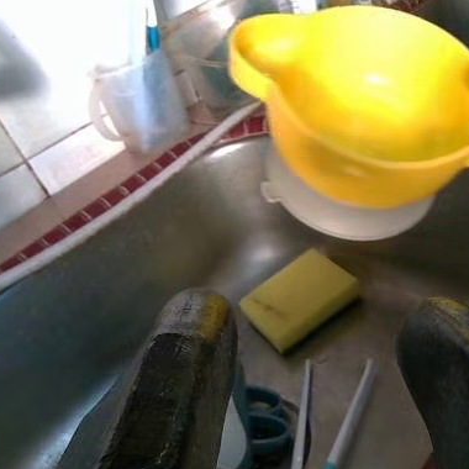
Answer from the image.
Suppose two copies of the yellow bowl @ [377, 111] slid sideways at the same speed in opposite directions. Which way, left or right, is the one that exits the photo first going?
right
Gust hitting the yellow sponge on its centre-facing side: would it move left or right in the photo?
right
